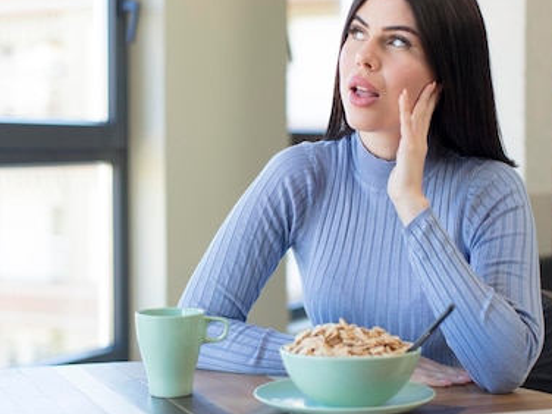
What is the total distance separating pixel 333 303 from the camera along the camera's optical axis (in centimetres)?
170

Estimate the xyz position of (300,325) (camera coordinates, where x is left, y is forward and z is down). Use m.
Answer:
(-0.09, 4.51, 0.45)

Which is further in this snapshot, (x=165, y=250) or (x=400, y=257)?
(x=165, y=250)

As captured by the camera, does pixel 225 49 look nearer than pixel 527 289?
No

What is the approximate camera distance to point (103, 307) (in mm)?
3418

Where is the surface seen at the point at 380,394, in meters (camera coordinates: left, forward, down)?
(-0.11, 1.26, 0.20)

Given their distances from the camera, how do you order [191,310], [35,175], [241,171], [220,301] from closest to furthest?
[191,310] < [220,301] < [35,175] < [241,171]

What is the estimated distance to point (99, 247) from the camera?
3395 mm

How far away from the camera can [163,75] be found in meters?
3.34

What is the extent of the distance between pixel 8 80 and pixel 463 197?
169cm

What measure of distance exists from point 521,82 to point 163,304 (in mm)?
1264

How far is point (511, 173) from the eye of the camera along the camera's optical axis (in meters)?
1.70

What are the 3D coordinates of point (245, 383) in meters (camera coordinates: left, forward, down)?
(0.04, 1.47, 0.22)

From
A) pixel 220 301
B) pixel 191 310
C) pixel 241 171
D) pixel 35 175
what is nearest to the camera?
pixel 191 310

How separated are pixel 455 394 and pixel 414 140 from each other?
1.19ft

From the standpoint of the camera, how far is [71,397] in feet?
4.52

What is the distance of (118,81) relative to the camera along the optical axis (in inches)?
131

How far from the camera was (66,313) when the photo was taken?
329 centimetres

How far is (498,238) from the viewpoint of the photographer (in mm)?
1606

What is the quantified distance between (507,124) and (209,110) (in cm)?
91

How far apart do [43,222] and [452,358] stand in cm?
180

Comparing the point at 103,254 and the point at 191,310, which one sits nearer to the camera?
the point at 191,310

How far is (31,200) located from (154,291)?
1.54ft
